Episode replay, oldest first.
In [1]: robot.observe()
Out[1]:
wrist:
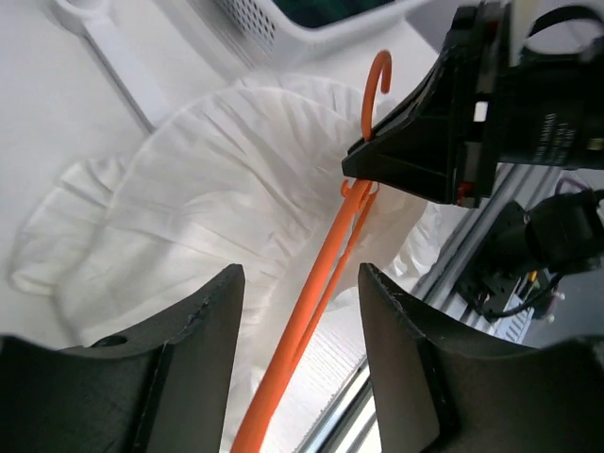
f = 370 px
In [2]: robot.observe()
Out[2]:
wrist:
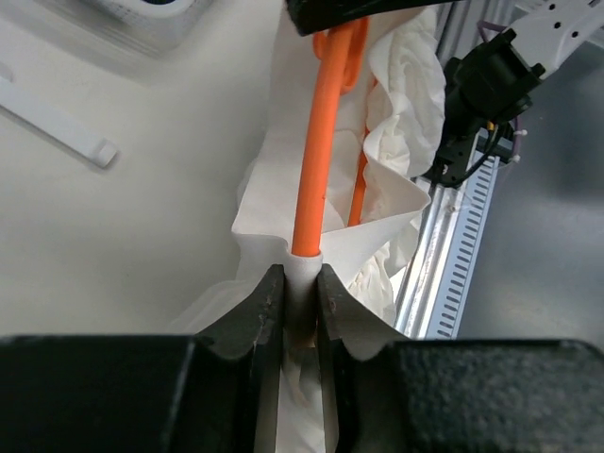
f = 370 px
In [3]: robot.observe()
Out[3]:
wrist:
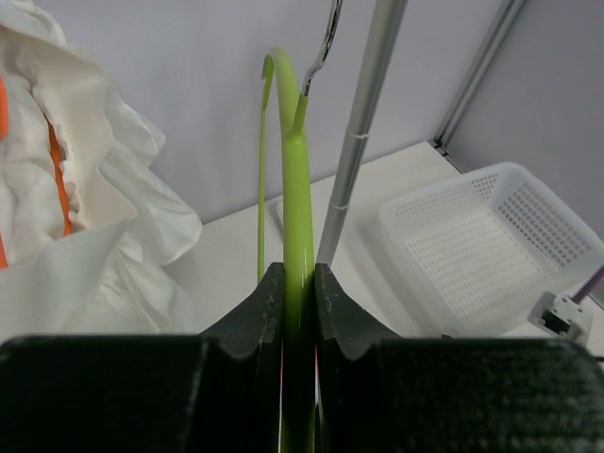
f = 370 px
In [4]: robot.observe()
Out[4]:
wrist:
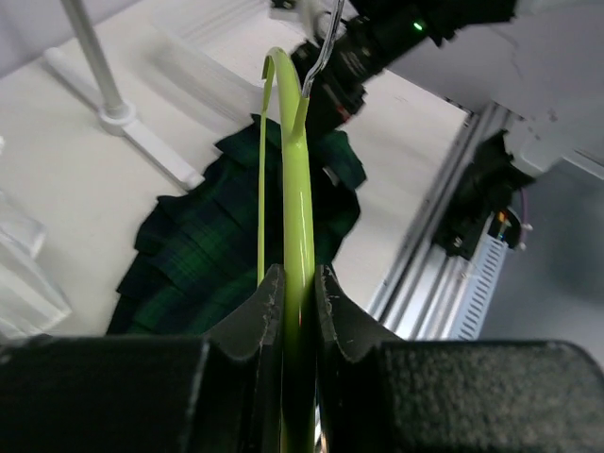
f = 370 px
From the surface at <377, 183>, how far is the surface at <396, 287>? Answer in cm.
18.4
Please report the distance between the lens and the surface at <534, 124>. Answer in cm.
44.3
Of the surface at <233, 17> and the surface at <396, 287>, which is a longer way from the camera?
surface at <233, 17>
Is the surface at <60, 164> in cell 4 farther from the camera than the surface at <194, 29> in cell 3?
yes
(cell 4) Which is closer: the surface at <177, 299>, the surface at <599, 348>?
surface at <177, 299>
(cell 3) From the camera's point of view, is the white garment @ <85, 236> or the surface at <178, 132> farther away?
surface at <178, 132>
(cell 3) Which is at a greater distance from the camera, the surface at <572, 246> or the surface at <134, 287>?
surface at <572, 246>
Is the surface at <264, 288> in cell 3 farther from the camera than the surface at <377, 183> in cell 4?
no
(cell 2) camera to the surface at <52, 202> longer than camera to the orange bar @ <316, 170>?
yes
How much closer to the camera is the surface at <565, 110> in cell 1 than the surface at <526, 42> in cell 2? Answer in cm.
19.6
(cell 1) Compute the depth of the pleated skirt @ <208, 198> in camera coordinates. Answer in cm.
39.4
